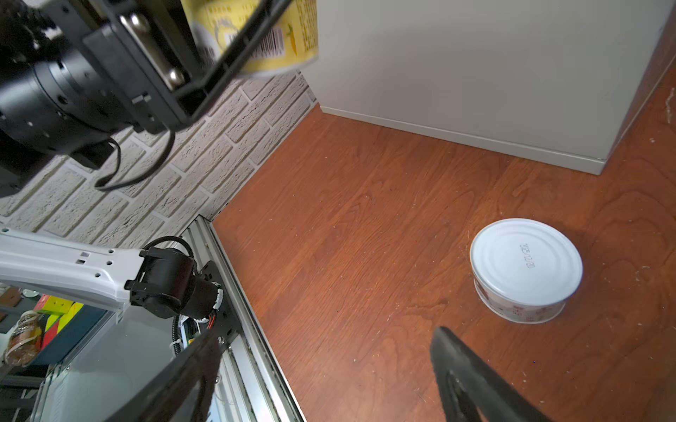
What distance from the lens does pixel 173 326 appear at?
0.475m

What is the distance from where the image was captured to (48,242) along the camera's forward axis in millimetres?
316

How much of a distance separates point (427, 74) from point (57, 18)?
13.69 inches

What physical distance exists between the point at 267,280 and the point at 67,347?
68.3 cm

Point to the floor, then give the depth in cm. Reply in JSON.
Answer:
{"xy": [525, 268], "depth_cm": 20.2}

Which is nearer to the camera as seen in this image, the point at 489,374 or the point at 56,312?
the point at 489,374

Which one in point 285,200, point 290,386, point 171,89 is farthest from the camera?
point 285,200

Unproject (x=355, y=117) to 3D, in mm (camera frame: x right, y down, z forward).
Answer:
(73, -189, 546)

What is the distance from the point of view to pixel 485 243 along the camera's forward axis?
226mm

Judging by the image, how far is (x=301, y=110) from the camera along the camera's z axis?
76.8cm

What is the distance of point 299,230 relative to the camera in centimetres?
45.5

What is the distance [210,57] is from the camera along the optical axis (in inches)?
4.98

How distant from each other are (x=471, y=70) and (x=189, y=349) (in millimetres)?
347

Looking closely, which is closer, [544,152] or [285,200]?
[544,152]

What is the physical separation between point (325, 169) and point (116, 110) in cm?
38.9

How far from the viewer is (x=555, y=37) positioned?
0.660ft

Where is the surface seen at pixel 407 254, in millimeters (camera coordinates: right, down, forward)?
(115, 62, 324)

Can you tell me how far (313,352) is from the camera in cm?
32.0
